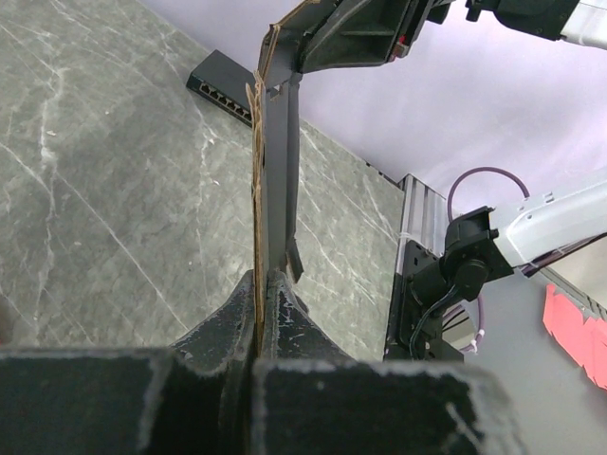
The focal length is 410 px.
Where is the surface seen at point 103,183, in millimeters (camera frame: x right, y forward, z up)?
(-211, 422, 47)

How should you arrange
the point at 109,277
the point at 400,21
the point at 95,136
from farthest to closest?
the point at 95,136, the point at 109,277, the point at 400,21

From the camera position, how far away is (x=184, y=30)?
72.7 cm

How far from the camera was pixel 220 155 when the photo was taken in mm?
546

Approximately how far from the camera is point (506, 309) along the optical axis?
0.710m

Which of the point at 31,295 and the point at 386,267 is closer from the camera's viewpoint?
the point at 31,295

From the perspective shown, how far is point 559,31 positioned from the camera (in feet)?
1.103

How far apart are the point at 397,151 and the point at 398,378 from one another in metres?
0.781

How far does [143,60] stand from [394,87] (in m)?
0.404

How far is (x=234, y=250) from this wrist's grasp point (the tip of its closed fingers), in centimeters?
32.2

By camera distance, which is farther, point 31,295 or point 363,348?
point 363,348

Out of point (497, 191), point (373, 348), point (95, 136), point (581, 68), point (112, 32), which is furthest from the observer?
point (497, 191)

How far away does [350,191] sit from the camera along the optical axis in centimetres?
66.5

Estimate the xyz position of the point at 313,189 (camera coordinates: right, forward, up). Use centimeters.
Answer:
(1.4, 61.5, 5.7)

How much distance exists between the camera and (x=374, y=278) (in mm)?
568

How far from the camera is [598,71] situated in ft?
2.039

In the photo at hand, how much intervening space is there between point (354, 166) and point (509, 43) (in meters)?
0.294

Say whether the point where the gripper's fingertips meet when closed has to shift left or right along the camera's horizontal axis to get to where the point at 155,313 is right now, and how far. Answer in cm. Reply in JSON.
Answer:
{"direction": "left", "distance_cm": 12.4}

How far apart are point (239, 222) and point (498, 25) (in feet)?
1.573

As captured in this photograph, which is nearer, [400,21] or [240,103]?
[400,21]

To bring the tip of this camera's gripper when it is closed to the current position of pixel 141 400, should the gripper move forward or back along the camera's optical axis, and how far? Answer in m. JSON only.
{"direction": "back", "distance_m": 0.117}

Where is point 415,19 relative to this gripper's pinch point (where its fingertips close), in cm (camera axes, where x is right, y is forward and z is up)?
(9.4, 15.0, 16.8)

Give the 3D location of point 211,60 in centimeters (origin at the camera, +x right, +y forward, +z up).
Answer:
(-14.2, 62.6, 25.9)

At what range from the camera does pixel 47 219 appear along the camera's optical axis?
36.6cm

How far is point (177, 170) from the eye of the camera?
0.489 metres

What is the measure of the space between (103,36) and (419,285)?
56.0cm

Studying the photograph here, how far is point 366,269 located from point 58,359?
0.550 m
